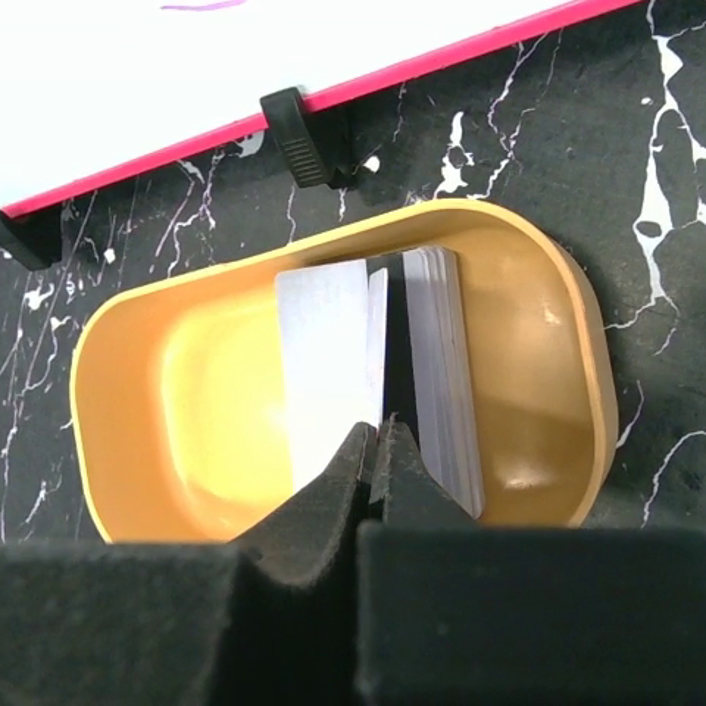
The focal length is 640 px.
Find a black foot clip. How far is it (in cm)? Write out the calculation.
Pixel: (308, 133)
Endpoints: (299, 92), (322, 183)
Size in the image = √((322 - 299)² + (183 - 92)²) = 94 px
Actual size ≈ 2.8 cm
Distance = focal length × actual size / size in the image = 640 × 2.8 / 94 = 19.1 cm
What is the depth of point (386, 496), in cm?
9.4
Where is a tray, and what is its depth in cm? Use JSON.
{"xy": [178, 397], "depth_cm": 26.1}
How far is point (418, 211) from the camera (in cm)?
17.6
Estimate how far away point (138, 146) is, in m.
0.229
